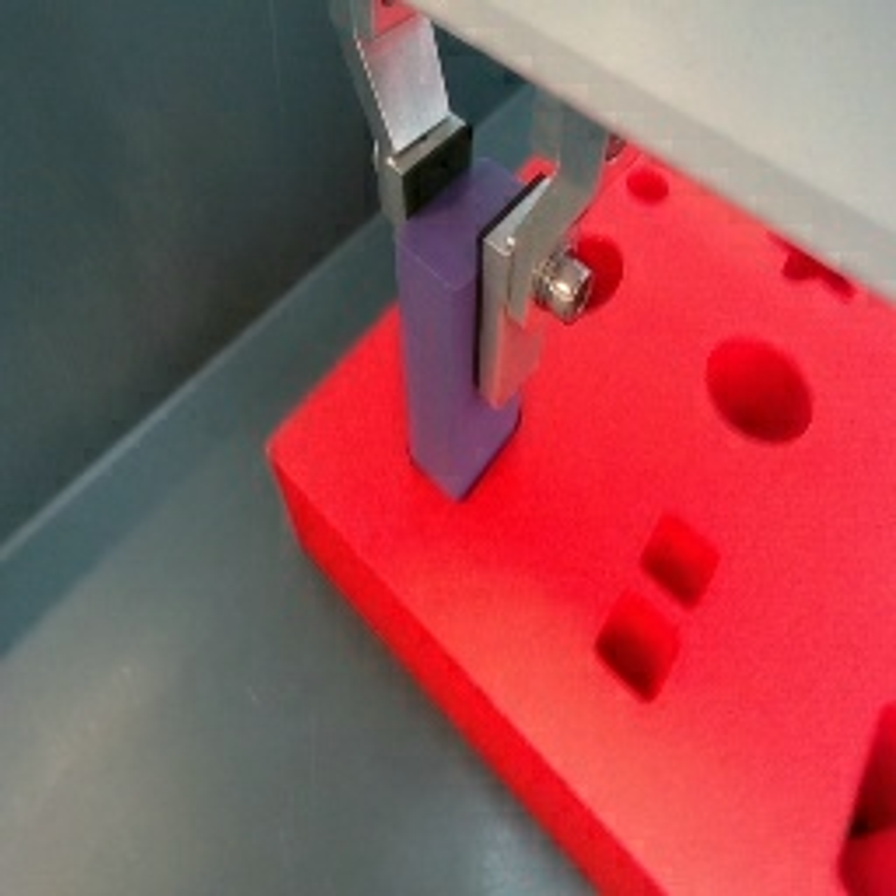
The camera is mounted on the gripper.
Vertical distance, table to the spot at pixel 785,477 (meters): 0.050
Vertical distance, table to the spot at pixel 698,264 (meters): 0.050
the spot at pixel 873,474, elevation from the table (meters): 0.050
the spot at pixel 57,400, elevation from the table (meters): 0.026
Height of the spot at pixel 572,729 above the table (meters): 0.049
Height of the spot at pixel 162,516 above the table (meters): 0.000
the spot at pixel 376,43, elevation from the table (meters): 0.137
